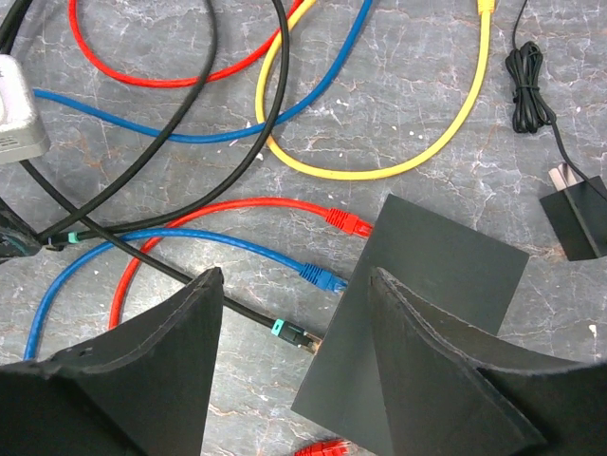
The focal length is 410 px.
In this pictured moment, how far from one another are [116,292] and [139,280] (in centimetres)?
1.9

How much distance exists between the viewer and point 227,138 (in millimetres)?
316

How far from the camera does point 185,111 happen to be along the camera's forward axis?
32.0 cm

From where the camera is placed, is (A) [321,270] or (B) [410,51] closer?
(A) [321,270]

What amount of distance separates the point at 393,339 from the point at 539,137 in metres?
0.259

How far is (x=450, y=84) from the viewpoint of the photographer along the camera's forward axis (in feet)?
1.023

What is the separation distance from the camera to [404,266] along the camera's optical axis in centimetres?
27.2

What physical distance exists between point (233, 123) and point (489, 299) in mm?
225

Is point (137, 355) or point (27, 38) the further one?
point (27, 38)

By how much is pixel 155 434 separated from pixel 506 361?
0.066 m

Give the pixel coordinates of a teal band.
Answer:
(278, 328)

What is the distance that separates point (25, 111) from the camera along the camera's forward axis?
0.173 metres

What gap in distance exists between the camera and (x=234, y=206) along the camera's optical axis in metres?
0.311

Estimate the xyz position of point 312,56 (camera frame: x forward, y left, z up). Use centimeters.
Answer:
(32.5, -0.7, 13.6)

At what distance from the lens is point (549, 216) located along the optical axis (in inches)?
11.39

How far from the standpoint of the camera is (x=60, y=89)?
0.342 metres

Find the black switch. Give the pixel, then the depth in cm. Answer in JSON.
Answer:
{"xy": [448, 265], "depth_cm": 27.0}

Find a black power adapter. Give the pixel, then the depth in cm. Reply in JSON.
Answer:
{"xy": [584, 225], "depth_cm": 25.7}

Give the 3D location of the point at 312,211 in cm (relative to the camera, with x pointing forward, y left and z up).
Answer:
(29.7, -0.6, 1.2)

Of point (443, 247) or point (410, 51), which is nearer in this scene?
point (443, 247)
